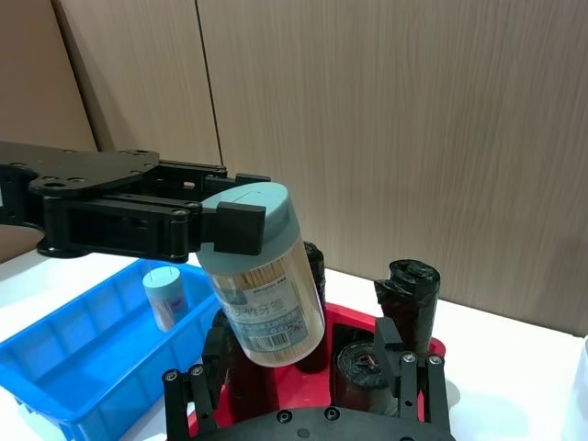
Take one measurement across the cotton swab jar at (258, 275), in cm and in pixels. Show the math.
Actual span ≈ 4.4 cm
Opposite edges: (216, 287), (308, 263)
Span in the image = sqrt((308 - 216)^2 + (287 - 263)^2) = 95 px
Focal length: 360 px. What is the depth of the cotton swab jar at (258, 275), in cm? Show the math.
Distance = focal length * actual span / span in the image = 360 * 4.4 / 95 = 16.7 cm
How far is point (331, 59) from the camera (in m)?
0.486
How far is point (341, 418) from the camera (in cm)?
10.8
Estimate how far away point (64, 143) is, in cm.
79.8
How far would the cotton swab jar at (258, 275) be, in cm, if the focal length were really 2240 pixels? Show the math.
Distance = focal length * actual span / span in the image = 2240 * 4.4 / 95 = 103.7 cm
